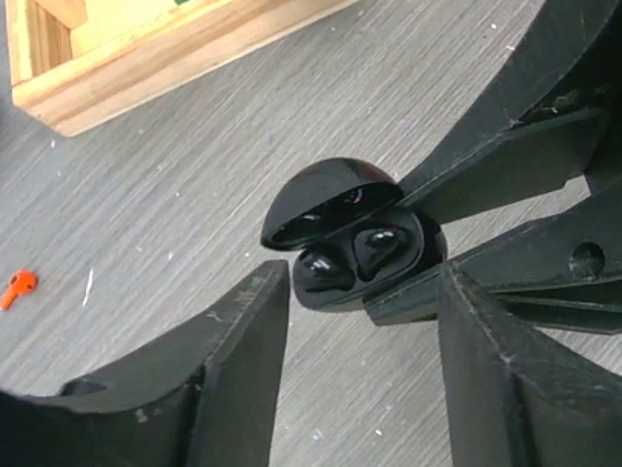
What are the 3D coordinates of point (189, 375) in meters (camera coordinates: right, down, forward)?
(-0.017, 0.021, 0.090)

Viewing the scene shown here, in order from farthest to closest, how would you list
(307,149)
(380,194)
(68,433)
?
1. (307,149)
2. (380,194)
3. (68,433)

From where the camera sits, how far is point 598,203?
0.400ft

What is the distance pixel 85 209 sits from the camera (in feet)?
1.404

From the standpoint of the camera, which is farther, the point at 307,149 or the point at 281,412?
the point at 307,149

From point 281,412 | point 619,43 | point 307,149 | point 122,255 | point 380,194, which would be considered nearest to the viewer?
point 619,43

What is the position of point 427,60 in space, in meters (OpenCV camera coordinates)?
(0.073, -0.109, 0.368)

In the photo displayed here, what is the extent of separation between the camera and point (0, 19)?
526 millimetres

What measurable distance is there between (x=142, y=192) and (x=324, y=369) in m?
0.178

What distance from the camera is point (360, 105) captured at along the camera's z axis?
37.6 centimetres

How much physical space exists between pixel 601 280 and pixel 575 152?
5.6 cm

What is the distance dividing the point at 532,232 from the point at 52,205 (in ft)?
1.250

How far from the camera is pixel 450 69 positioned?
1.183ft

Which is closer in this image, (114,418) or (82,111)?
(114,418)

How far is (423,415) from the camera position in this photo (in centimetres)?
30.6

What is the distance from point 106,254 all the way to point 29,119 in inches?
5.71

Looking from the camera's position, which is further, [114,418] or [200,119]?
[200,119]

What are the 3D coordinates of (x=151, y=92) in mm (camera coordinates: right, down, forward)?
(-112, -99, 432)

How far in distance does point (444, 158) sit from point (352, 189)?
27 mm

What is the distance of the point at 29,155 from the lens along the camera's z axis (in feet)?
1.518

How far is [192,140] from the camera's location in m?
0.414

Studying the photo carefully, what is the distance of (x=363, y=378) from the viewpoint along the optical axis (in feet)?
1.060

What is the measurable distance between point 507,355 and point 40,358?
0.372 metres
